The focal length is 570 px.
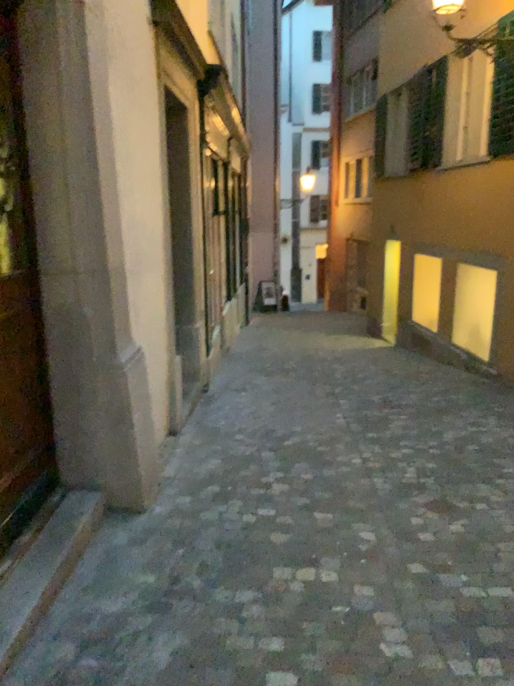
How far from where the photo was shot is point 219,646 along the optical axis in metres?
1.98

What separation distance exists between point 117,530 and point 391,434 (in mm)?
2543

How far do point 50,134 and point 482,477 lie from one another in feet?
10.5

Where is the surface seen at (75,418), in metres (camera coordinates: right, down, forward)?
(-0.90, 0.41, 2.86)

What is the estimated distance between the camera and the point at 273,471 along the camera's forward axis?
12.1ft

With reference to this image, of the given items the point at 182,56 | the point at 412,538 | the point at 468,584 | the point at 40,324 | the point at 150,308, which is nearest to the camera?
the point at 468,584

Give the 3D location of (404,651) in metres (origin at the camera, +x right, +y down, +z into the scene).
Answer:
(0.52, 1.10, 2.00)

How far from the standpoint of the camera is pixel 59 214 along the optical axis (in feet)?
8.66

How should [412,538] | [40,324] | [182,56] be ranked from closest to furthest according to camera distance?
[40,324] < [412,538] < [182,56]

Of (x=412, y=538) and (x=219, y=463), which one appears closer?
(x=412, y=538)

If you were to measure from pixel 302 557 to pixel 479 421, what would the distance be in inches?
116

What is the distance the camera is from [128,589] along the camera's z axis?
2.29 meters

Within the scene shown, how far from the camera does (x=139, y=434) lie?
3.01 metres

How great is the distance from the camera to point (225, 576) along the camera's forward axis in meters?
2.42

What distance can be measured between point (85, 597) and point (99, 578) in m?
0.13

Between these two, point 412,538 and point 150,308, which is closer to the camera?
point 412,538

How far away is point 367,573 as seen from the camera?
2.50 m

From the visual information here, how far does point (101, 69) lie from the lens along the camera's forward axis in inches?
105

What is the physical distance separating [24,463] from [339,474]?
1979mm

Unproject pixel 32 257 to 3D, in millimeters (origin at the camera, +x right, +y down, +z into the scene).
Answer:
(-999, -349, 2553)

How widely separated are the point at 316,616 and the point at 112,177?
216cm

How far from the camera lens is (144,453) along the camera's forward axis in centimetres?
305
